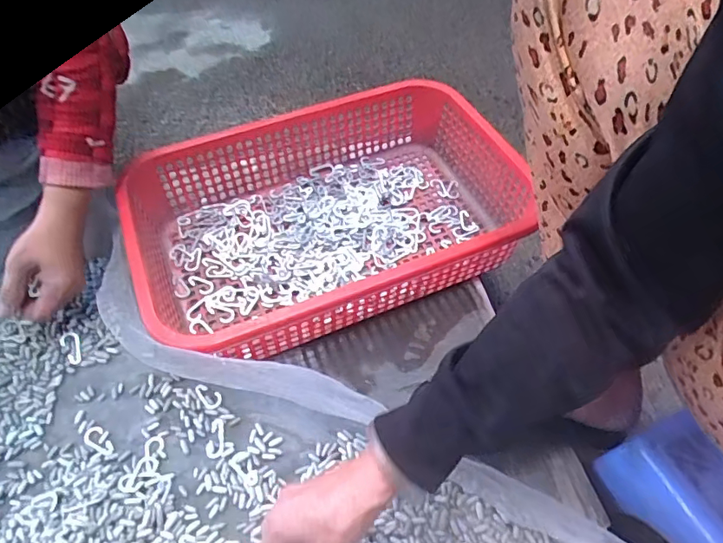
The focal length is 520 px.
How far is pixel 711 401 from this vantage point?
0.397 metres

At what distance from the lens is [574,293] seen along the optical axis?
1.049ft

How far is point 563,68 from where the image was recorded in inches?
13.99

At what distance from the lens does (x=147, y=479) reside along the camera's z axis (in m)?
0.501

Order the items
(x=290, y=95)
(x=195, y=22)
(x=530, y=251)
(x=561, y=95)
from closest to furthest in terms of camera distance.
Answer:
(x=561, y=95), (x=530, y=251), (x=290, y=95), (x=195, y=22)

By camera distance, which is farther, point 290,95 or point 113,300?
point 290,95

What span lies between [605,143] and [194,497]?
467mm

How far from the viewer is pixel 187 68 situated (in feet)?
3.922

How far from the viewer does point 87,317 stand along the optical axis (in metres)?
0.599

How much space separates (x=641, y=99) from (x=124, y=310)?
0.560 metres

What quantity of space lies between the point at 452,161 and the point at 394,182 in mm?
94

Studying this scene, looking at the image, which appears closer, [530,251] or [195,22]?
[530,251]

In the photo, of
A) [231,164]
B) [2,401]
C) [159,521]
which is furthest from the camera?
[231,164]

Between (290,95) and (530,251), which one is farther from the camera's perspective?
(290,95)

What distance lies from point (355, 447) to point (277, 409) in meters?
0.092

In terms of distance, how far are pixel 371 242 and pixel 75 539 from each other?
0.436 metres

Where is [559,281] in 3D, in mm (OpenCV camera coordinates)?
(125, 6, 326)

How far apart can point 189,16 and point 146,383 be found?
112.9cm

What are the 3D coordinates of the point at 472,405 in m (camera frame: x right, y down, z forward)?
(0.073, 0.088, 0.341)

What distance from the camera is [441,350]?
0.592m

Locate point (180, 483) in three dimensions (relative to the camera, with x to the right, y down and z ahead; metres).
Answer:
(-0.174, 0.204, 0.500)

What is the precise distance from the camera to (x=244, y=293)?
633mm

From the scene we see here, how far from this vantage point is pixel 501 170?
2.133 feet
